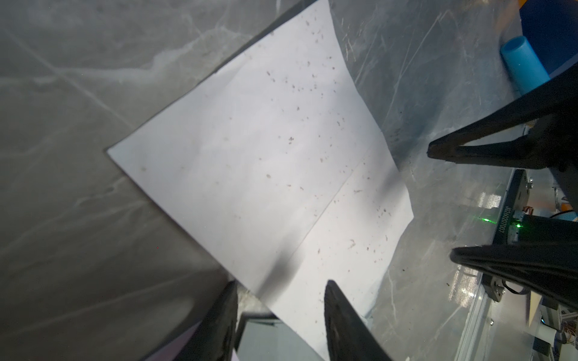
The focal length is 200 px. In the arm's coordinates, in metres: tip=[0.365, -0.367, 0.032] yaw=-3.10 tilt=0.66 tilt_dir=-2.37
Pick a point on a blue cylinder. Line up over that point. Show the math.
Blue cylinder: pixel (520, 49)
Where the gripper would land: (270, 278)
Offset right in the image ~ 0.336 m
Offset up in the image ~ 0.187 m
Image right, in the arm's axes = (cos(yaw), sin(yaw)) = (cos(-3.10), sin(-3.10)) = (-0.999, -0.042)
Image up, in the arm's axes = (-sin(yaw), cos(yaw)) = (0.042, -0.999)
Move = offset right * image right + offset up * image up = 0.336 * (-0.999, -0.042) + 0.187 * (0.042, -0.999) = (-0.328, -0.201) m
Goal = tip + move = (0.365, -0.367) + (-0.328, -0.201) = (0.037, -0.568) m
Distance to move = sqrt((-0.328)**2 + (-0.201)**2) = 0.385 m
Lined up before moving (within 0.02 m)? 0.385 >= 0.02, so no
